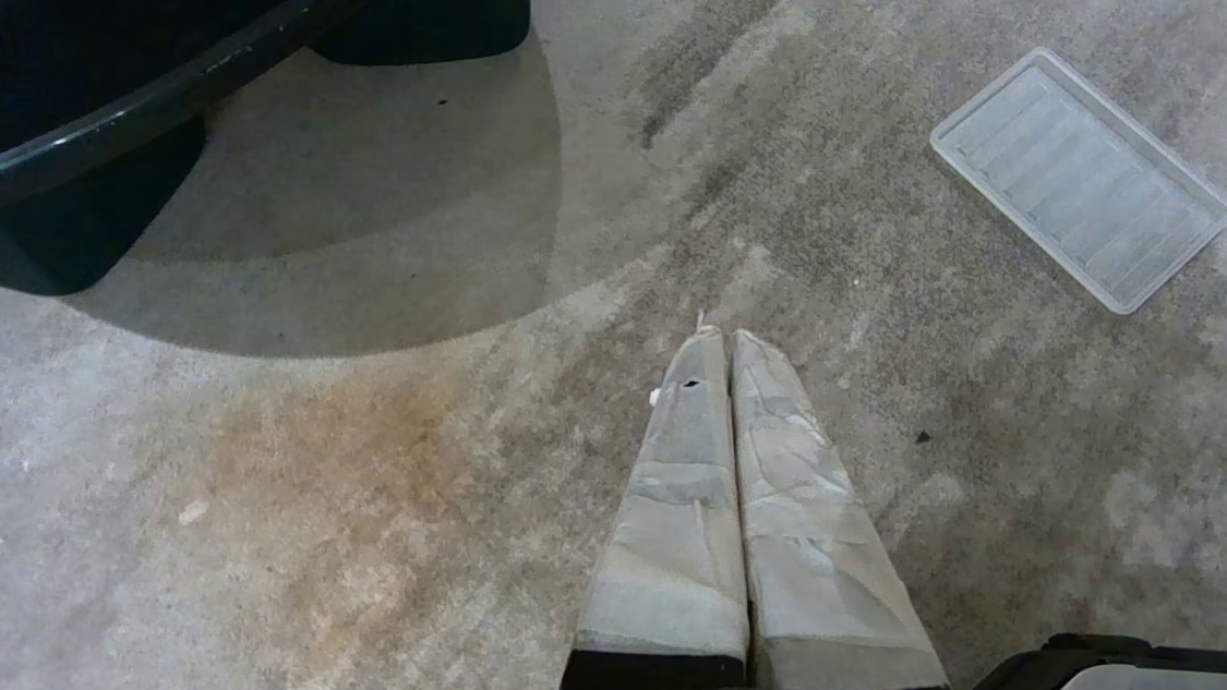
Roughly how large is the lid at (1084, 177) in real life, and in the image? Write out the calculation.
Physical span ≈ 27.2 cm
Opposite edges: (985, 87), (1181, 266)
Span in pixels = √((1181 - 985)² + (266 - 87)²) = 265 px
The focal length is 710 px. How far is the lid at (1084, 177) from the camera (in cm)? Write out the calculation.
Depth = focal length × physical span / span in pixels = 710 × 27.2 / 265 = 72.9 cm
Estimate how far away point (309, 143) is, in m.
0.75
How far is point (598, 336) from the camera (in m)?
0.69
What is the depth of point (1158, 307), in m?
0.69
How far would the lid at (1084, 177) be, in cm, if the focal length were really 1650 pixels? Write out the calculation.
Depth = focal length × physical span / span in pixels = 1650 × 27.2 / 265 = 169.4 cm
